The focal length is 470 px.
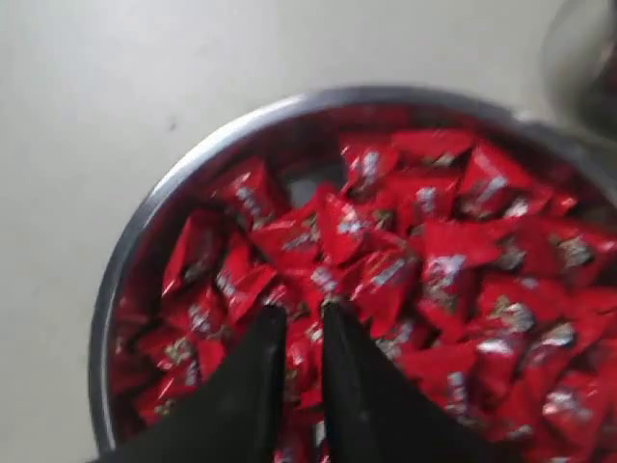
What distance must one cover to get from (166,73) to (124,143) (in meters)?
0.04

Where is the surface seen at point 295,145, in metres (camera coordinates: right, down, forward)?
(-0.005, -0.029, 0.208)

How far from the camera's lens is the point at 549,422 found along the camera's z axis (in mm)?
178

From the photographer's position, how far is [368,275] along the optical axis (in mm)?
180

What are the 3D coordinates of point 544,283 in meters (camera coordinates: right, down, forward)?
(0.091, 0.027, 0.184)

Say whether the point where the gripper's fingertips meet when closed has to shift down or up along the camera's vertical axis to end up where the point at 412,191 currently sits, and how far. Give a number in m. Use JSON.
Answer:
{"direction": "up", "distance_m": 0.040}

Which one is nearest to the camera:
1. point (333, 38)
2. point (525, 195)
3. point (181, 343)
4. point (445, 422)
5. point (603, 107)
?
point (445, 422)

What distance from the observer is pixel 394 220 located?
0.654 ft

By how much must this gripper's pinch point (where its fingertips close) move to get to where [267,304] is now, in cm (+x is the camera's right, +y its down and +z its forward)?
(-1.6, 0.8, 8.3)

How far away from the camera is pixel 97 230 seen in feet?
0.79

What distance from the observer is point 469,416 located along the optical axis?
172 millimetres

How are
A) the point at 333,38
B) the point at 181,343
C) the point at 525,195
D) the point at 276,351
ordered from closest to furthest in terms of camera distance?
the point at 276,351 < the point at 525,195 < the point at 181,343 < the point at 333,38

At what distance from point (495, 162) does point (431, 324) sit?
0.07m

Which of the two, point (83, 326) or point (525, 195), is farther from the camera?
point (83, 326)

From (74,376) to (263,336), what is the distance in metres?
0.18

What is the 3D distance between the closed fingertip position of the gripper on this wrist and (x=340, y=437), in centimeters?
3.5

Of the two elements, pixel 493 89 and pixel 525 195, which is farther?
pixel 493 89

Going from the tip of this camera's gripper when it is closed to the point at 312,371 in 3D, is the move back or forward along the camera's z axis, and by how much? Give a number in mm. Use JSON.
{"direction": "forward", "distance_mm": 77}

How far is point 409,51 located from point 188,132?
0.11 meters

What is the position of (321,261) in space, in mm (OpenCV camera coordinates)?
(6, 21, 202)

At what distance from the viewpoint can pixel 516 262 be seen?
0.18 m

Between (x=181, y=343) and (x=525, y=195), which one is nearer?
(x=525, y=195)

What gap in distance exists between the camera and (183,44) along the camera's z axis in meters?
0.24

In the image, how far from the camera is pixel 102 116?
0.25 m

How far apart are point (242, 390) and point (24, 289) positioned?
21.5 cm

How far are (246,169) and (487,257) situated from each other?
10.3cm

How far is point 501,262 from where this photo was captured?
182 mm
